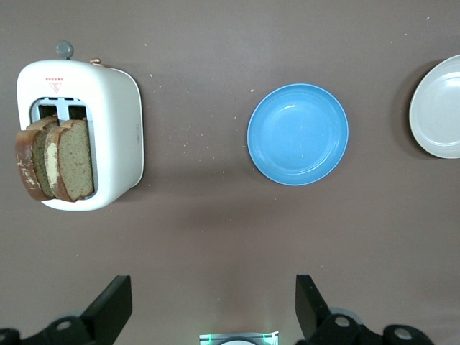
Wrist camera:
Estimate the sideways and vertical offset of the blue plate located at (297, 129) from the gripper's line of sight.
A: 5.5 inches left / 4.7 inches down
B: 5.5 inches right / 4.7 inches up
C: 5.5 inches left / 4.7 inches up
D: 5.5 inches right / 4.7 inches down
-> B
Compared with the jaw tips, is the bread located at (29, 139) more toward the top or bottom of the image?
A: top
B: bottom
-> A
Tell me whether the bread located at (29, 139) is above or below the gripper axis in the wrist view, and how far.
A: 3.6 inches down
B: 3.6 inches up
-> B
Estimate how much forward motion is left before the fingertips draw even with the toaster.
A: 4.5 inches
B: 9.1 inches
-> B
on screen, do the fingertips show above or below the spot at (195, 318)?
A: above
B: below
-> A
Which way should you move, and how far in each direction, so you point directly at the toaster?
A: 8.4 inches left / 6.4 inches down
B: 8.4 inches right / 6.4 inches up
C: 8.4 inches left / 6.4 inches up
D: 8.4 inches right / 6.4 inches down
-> C
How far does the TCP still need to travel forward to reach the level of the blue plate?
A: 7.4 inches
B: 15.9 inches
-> B
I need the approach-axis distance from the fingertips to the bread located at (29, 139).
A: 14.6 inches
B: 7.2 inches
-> B
